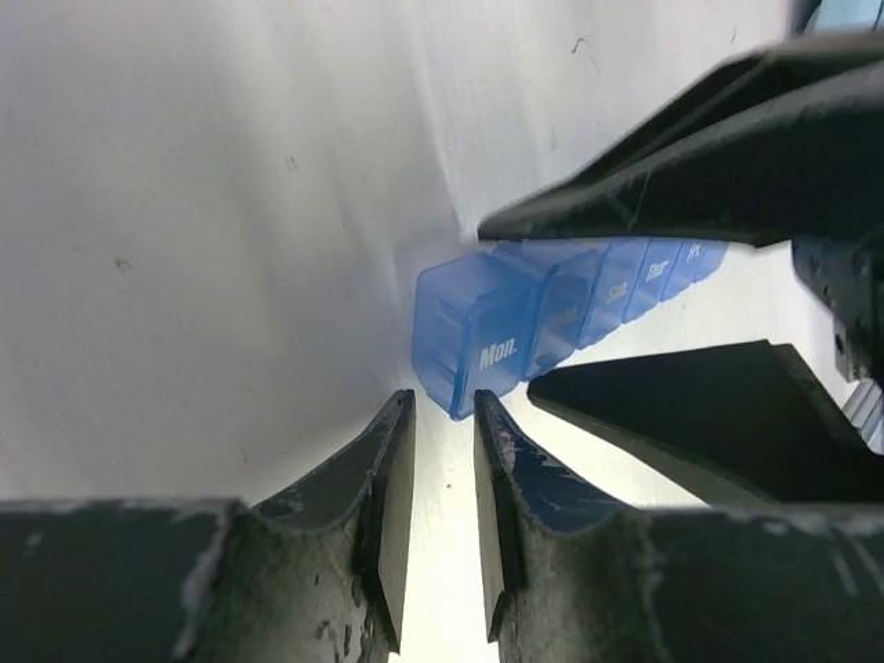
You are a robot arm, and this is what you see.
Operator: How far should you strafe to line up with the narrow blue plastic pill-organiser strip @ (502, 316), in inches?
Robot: right 0.6
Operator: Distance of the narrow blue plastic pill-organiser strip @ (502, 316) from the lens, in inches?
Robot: 5.5
